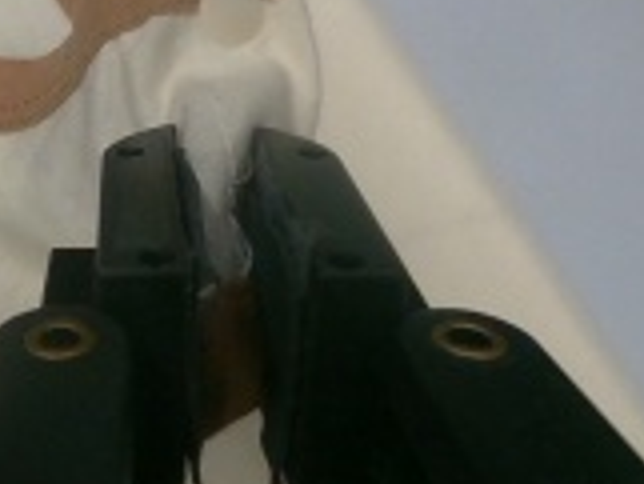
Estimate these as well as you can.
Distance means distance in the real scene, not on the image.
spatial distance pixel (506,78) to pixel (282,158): 6 in.
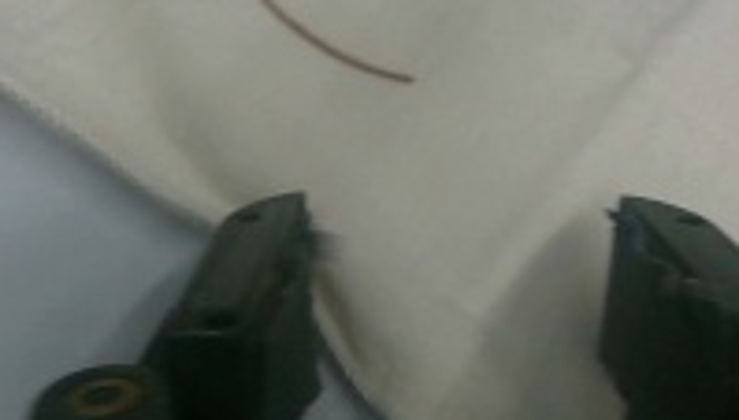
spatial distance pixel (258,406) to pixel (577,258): 2 in.
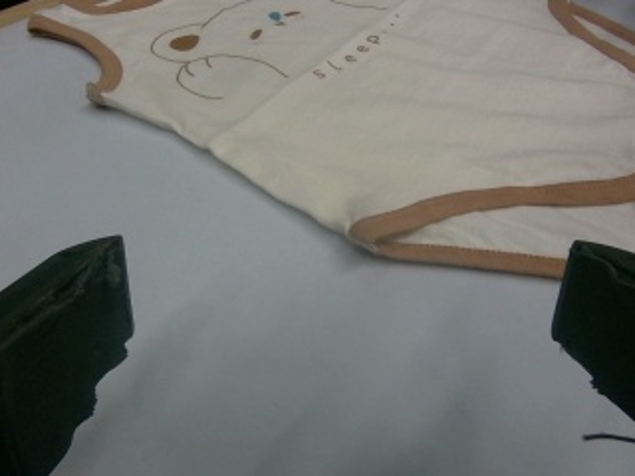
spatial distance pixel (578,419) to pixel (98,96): 11 in.
